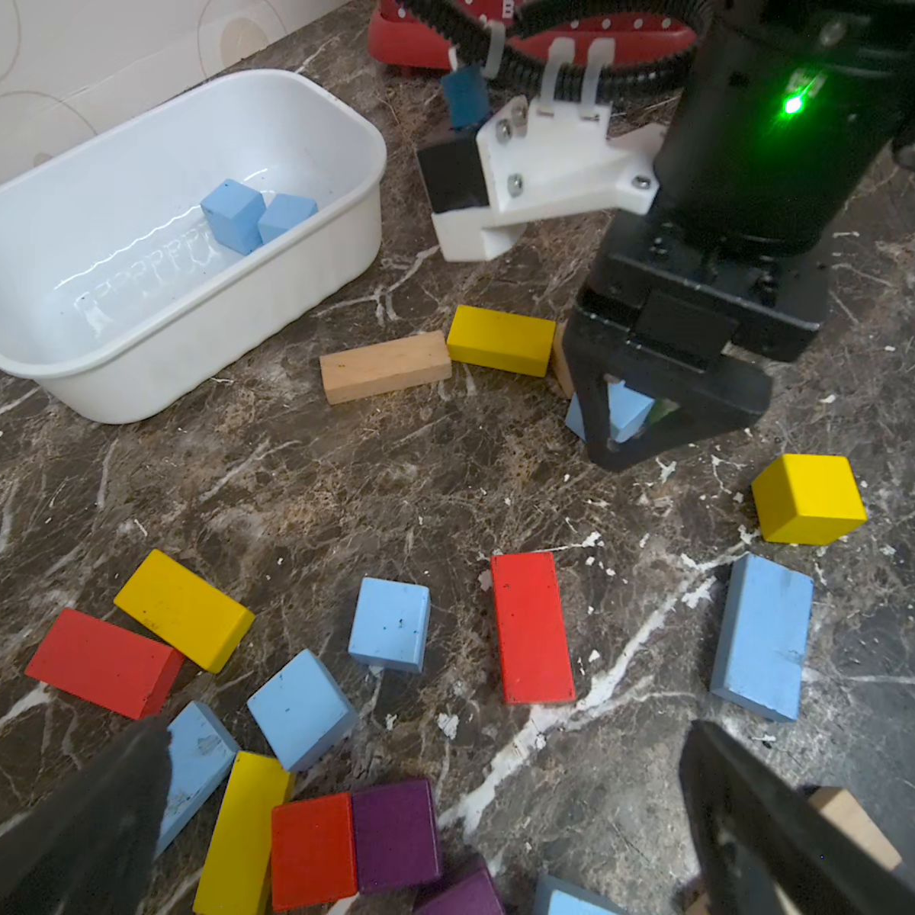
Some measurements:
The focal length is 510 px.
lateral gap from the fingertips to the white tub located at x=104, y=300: Left 0.22 meters.
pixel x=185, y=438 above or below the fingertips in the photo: Above.
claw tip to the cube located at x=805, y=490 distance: 0.22 meters.
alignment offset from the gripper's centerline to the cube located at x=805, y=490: Right 0.17 meters, down 0.03 meters.
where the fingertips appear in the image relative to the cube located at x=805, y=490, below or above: Below.
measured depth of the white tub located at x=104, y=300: 0.35 meters.
